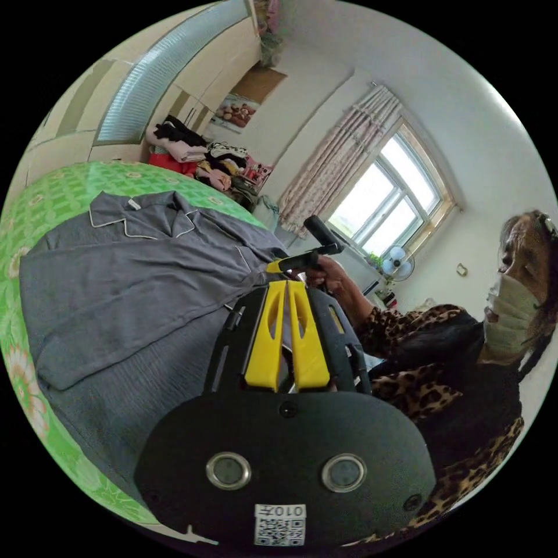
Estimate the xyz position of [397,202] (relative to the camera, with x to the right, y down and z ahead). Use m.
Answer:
(2.000, -1.390, 2.141)

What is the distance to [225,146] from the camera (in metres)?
1.30

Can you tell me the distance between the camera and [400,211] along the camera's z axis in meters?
2.32

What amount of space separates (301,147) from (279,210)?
34.01 inches

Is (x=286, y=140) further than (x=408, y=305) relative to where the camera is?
No

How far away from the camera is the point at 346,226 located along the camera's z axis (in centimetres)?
257.2

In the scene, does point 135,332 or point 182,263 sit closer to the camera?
point 135,332

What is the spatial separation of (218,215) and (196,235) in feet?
0.62

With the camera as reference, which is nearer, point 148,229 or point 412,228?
point 148,229

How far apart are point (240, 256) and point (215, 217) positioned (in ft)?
0.63

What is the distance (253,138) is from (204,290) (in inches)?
89.89

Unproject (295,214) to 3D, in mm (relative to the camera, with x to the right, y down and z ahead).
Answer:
(189, -845, 1877)

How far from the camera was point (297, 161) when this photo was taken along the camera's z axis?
1.67 metres

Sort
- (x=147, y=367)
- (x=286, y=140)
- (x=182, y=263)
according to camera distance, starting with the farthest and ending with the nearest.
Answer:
(x=286, y=140)
(x=182, y=263)
(x=147, y=367)

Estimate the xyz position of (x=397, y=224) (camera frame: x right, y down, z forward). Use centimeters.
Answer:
(219.3, -112.4, 245.8)

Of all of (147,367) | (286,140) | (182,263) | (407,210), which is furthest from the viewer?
(407,210)

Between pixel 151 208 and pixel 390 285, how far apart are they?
11.230ft

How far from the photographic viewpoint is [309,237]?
223.3cm

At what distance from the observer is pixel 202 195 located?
1.913 ft

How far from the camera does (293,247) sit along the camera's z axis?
7.783 feet

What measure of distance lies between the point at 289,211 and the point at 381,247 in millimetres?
1992

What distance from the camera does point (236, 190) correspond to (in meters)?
1.52

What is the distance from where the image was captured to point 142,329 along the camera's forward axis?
152 millimetres
